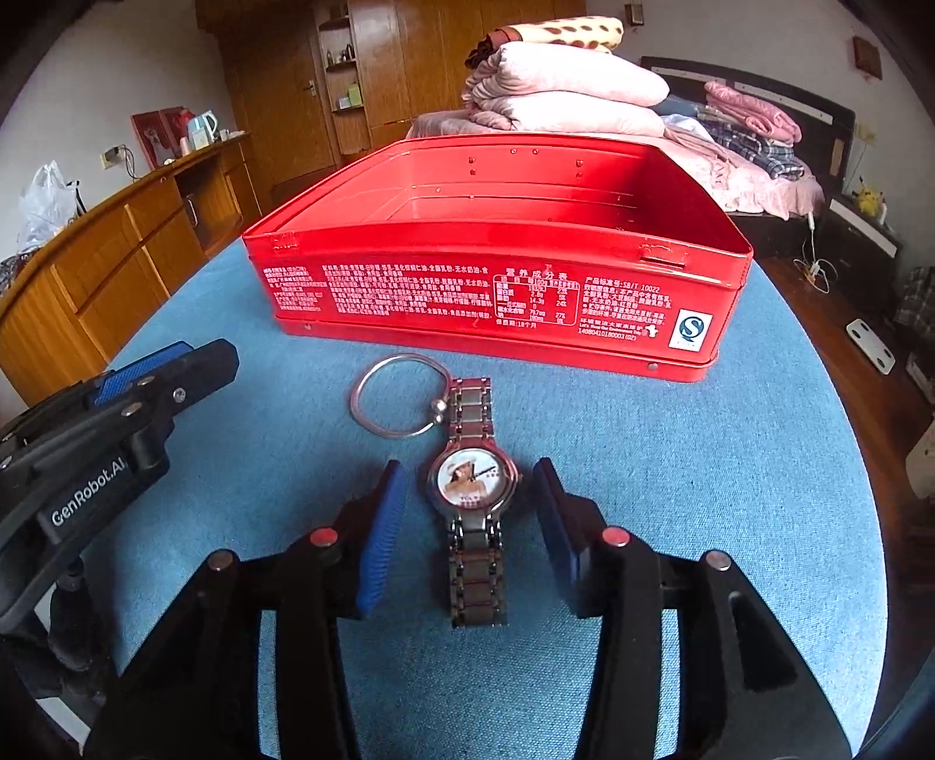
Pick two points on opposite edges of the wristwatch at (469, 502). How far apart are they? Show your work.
Real size ≈ 2.6 cm
Edge pixels: (430, 498), (507, 506)
Size in the image = √((507 - 430)² + (506 - 498)²) = 77 px
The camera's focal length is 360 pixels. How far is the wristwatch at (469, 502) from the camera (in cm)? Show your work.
Depth = focal length · real size / size in the image = 360 · 2.6 / 77 = 12.2 cm
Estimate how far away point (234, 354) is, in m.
0.125
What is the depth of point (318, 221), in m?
0.215
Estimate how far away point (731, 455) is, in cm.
11.9
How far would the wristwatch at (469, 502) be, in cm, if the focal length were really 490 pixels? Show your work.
Depth = focal length · real size / size in the image = 490 · 2.6 / 77 = 16.5 cm
